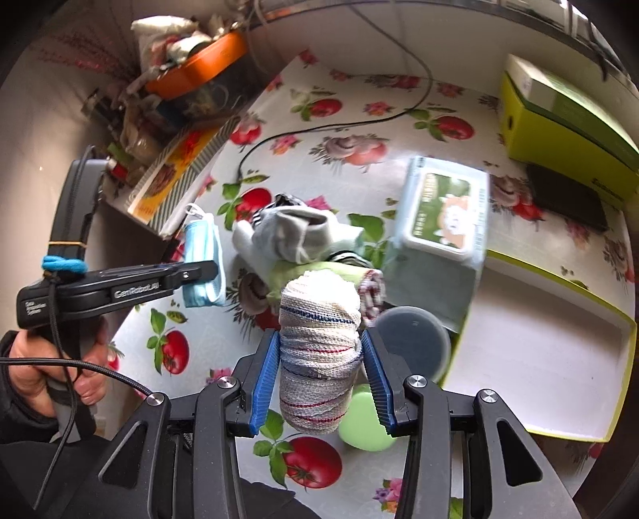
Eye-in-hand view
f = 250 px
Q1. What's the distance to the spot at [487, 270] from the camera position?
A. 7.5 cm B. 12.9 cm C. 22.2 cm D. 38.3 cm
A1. C.

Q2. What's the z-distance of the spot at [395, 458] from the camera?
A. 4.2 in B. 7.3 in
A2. B.

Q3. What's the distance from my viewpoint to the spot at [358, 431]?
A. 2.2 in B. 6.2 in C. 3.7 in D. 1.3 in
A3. B.

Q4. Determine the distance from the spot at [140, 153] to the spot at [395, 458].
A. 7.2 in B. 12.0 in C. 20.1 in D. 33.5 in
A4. D.

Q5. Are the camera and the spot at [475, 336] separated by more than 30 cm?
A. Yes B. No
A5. B.

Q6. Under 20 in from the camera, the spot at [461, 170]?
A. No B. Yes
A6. B.

